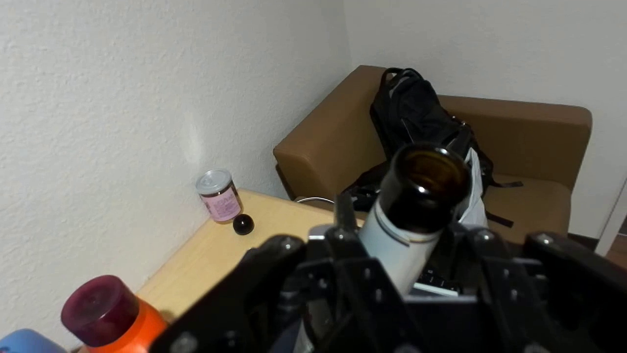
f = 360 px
### With the black ball as reference, answer right or left: where is the black backpack at [410, 118] in the image?
right

### Hey, can you tell me if the jar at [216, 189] is narrower than 0.17 m?
yes

### Someone wants to drag the jar to the black backpack at [410, 118]. Do they drag it right or left in the picture?
right

### which way does the black backpack at [410, 118] move in the image to get to the black ball, up or down?
down

### To get to the jar, does the black backpack at [410, 118] need to travel up or down in the frame?
down

